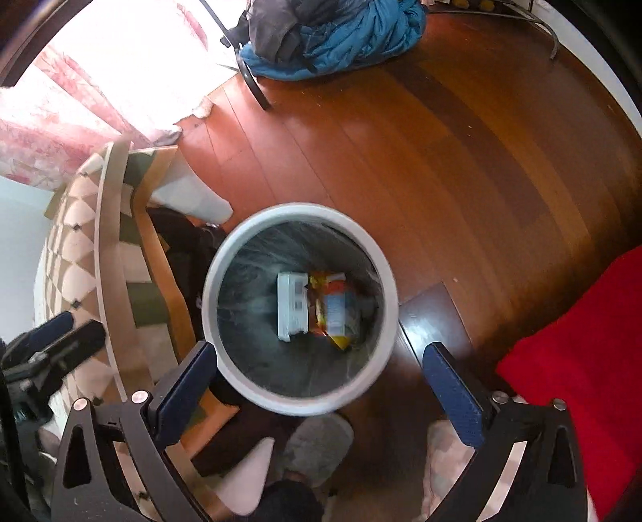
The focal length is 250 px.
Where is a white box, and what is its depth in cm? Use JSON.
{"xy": [291, 307], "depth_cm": 42.7}
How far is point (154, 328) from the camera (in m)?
0.284
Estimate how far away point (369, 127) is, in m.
0.539
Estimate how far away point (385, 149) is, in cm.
52.3
